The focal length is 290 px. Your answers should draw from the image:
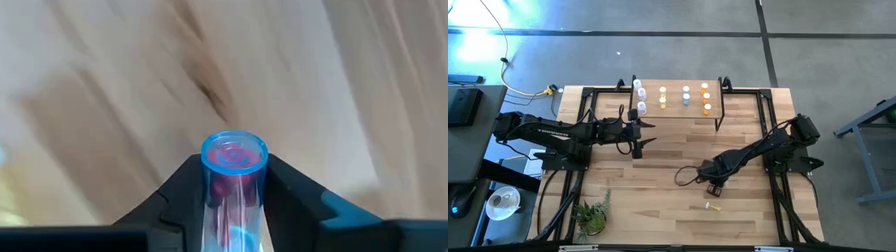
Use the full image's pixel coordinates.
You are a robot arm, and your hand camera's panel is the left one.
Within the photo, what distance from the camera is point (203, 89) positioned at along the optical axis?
11.5 cm

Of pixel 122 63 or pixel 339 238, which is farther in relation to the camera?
pixel 122 63

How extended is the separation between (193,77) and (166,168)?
1.75 inches

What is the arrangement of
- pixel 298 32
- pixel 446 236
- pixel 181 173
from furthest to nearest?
pixel 298 32 > pixel 181 173 > pixel 446 236

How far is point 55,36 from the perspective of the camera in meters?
0.107

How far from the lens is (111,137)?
0.405ft

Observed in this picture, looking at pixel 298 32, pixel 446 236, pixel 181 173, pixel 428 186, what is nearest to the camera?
pixel 446 236

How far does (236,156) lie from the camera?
94mm

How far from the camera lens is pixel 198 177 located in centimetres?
8.5

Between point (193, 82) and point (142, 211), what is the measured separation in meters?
0.063

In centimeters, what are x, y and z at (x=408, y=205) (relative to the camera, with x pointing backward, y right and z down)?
(-13.6, 8.4, 3.6)

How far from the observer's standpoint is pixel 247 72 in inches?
4.43

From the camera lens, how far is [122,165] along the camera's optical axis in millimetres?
129

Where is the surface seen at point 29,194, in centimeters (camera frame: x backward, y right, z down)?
(-13.6, -9.7, 3.4)

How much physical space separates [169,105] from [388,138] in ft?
0.304

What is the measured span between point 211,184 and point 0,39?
10.3 cm

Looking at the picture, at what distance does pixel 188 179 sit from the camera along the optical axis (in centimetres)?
8.2

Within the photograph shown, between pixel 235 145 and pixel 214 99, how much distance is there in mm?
27

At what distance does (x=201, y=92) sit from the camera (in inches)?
4.55

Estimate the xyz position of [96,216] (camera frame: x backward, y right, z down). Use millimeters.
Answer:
(-141, -65, 46)

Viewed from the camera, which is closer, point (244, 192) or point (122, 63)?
point (244, 192)

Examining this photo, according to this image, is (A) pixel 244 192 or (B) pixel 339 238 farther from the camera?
(A) pixel 244 192

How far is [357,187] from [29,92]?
0.494ft
